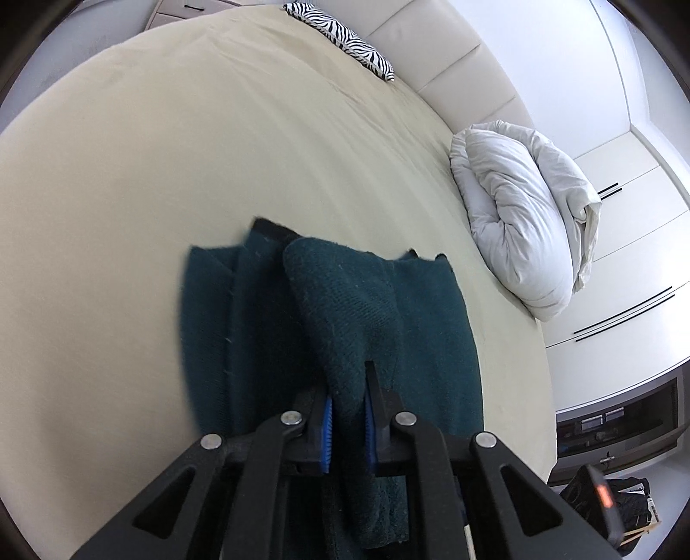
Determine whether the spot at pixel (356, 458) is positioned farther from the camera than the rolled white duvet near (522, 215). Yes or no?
No.
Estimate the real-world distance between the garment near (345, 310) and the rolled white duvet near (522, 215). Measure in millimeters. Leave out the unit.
617
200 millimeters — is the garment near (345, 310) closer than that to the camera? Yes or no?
Yes.
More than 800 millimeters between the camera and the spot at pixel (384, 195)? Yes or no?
No.
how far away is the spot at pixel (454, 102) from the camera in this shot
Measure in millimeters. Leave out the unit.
1209
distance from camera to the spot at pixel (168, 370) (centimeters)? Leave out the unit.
11.3
